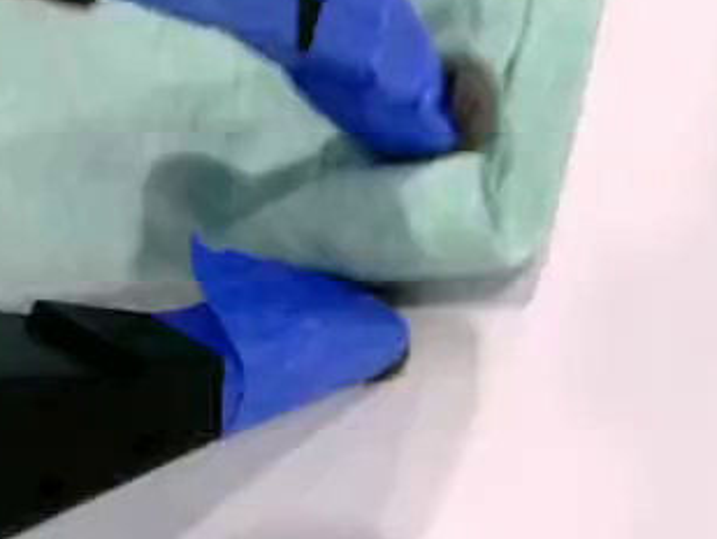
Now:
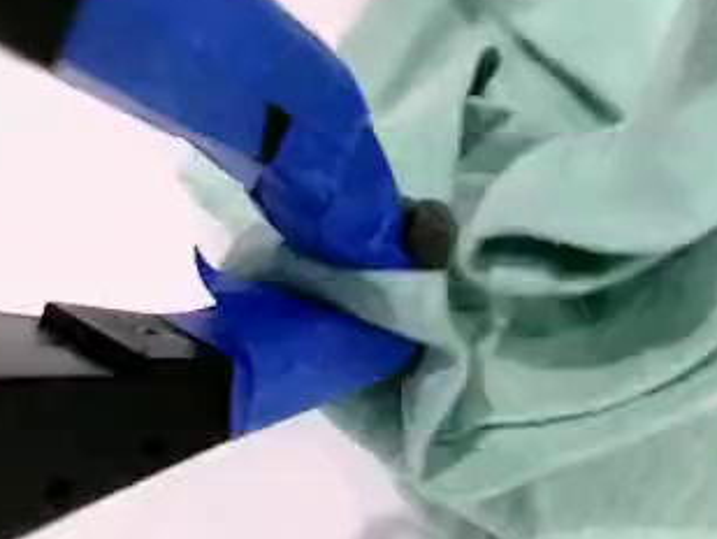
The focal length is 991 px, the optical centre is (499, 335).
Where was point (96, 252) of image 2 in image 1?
out of view
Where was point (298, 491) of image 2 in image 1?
out of view
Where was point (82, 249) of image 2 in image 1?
out of view
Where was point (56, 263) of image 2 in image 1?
out of view
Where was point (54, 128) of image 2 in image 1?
out of view
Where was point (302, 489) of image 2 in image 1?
out of view
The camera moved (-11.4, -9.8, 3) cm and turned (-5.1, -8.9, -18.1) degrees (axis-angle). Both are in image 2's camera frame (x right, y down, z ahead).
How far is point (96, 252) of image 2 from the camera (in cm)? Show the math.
Match in image 1: out of view, so can't triangulate
Depth by eye ≈ 28.0 cm
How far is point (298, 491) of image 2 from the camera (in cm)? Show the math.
Match in image 1: out of view, so can't triangulate
Depth by eye ≈ 22.7 cm
